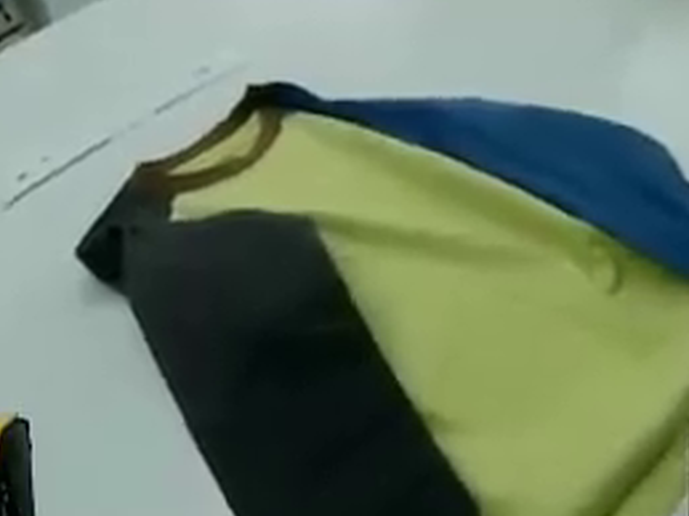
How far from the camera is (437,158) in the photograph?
1.164ft

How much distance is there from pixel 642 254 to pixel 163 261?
0.893 ft

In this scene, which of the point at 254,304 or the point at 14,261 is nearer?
the point at 254,304

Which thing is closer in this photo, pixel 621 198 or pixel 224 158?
pixel 621 198

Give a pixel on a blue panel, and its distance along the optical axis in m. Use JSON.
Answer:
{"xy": [578, 171], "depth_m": 0.322}

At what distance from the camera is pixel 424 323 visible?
0.289 m

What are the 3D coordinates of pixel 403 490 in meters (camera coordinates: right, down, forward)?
(0.023, 0.096, 0.217)

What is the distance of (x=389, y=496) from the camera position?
0.217 meters

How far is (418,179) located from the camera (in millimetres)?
362

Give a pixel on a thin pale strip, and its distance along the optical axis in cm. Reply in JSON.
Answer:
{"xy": [99, 136], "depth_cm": 51.8}

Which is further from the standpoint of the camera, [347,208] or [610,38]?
[610,38]

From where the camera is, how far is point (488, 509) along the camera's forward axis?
20.6 cm

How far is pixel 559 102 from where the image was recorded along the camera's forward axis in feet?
1.368

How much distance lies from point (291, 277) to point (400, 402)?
0.090 m

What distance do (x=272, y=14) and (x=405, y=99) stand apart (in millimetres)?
340

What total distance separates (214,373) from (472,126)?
235mm

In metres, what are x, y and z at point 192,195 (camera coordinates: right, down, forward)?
(-0.113, -0.045, 0.407)

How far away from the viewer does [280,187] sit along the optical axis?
393mm

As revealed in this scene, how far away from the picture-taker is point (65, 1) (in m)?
1.967

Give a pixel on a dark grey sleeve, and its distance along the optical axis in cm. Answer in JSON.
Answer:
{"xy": [272, 408], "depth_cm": 25.8}

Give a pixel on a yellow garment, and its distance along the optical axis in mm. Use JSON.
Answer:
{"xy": [528, 344], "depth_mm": 267}
